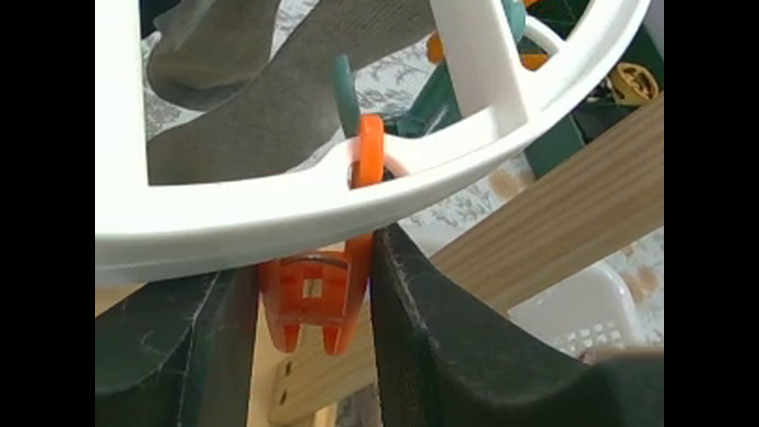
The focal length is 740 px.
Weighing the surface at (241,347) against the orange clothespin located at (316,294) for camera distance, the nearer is the surface at (241,347).
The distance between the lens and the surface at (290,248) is 0.113 m.
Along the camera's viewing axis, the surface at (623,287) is 0.667 m out.
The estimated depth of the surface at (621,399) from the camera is 0.034 m.
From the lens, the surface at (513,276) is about 0.346 m away.
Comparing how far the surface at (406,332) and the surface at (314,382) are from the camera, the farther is the surface at (314,382).
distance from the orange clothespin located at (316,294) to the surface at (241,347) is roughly 0.025 m
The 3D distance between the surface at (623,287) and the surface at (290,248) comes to 0.601 m.
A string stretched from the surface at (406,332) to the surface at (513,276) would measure 0.264 m.
